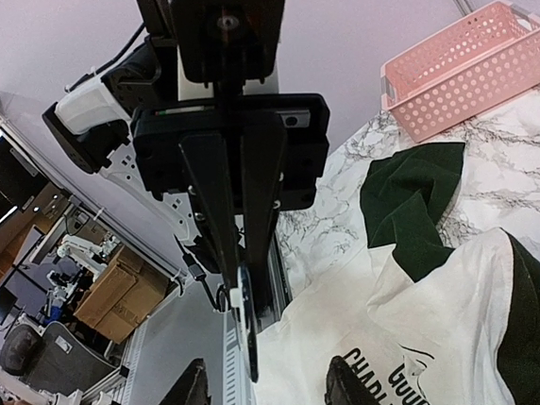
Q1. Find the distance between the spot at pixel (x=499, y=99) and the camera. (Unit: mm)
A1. 378 mm.

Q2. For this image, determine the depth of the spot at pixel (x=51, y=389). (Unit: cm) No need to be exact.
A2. 112 cm.

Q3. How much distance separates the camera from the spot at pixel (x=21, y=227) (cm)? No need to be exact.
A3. 420 cm.

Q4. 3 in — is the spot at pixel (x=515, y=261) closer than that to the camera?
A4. No.

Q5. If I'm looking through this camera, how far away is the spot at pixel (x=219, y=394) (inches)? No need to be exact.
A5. 17 in.

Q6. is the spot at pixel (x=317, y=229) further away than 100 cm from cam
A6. No.

